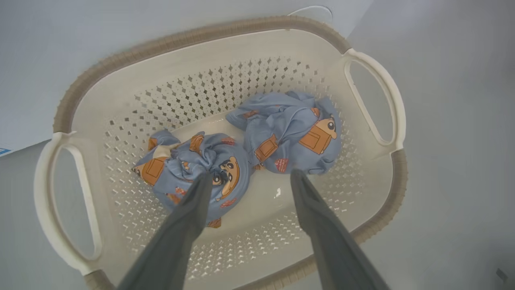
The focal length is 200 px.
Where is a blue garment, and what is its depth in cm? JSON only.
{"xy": [290, 123], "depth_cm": 23.0}
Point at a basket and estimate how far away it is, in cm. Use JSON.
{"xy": [170, 85], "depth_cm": 22.7}
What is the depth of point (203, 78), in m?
0.239
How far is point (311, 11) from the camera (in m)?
0.226
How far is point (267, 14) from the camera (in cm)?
20.7
